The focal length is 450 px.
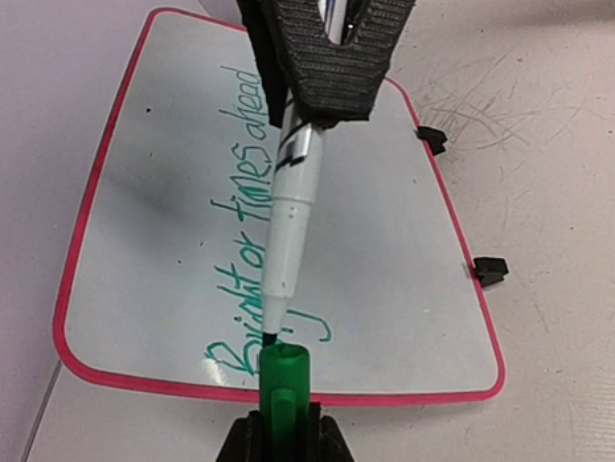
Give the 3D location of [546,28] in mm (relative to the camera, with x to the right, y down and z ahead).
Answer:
(285, -233, 443)

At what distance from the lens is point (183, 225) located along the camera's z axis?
0.803ft

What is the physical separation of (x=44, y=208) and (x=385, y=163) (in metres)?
0.526

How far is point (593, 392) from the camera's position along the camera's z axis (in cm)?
26.7

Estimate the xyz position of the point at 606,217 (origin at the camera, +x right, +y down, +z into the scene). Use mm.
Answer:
(249, -7, 320)

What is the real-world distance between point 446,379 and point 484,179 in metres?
0.210

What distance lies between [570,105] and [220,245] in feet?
1.194

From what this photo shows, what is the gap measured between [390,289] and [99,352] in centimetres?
18.1

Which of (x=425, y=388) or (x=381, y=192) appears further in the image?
(x=381, y=192)

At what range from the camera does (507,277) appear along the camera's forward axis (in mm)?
344

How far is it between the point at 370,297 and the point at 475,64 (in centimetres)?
34.2

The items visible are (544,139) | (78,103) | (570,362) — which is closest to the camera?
(570,362)

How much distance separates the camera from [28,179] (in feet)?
1.912

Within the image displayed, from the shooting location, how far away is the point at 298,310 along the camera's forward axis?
24.8cm

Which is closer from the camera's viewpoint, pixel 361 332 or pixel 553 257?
pixel 361 332

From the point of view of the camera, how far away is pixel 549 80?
41.0cm

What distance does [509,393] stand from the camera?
0.299 metres

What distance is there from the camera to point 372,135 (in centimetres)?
38.4

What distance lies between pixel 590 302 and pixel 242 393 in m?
0.265

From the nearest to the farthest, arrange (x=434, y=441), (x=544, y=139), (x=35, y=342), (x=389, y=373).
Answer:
(x=389, y=373) < (x=434, y=441) < (x=544, y=139) < (x=35, y=342)

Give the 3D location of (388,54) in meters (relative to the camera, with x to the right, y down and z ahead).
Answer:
(0.018, -0.038, 0.092)

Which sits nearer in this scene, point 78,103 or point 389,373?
point 389,373

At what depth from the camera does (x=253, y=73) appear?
1.189ft
